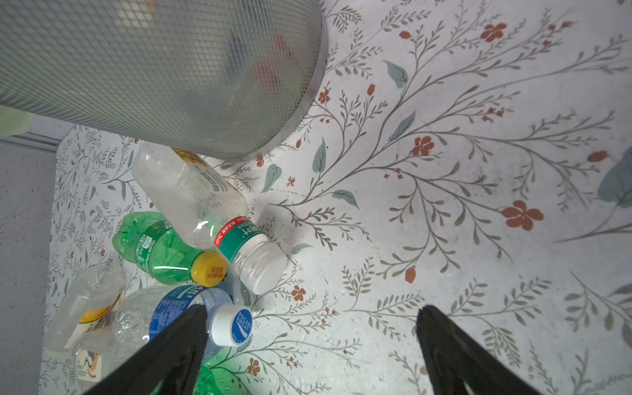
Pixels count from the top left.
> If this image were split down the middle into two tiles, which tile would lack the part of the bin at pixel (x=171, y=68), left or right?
Right.
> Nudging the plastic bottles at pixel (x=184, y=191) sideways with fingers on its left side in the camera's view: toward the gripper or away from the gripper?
Toward the gripper.
